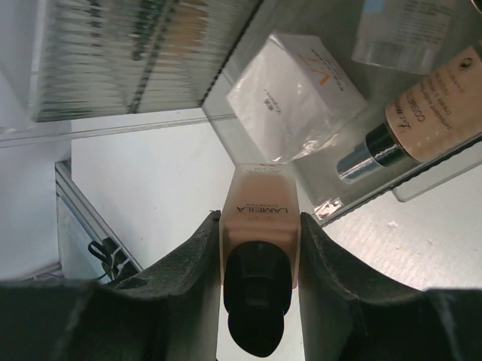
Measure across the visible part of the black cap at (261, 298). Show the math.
Actual span: about 2.2 cm
Edge pixels: (224, 298), (290, 298)
Span in pixels = 290 - 224 = 66 px
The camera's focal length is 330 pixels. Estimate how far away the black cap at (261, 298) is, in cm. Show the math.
Distance from the camera = focal length * actual span / span in pixels = 330 * 2.2 / 66 = 11.0 cm
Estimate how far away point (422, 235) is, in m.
0.200
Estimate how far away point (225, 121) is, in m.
0.228
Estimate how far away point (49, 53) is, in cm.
12.8
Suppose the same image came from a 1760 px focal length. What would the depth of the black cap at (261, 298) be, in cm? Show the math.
Distance from the camera = focal length * actual span / span in pixels = 1760 * 2.2 / 66 = 58.7 cm
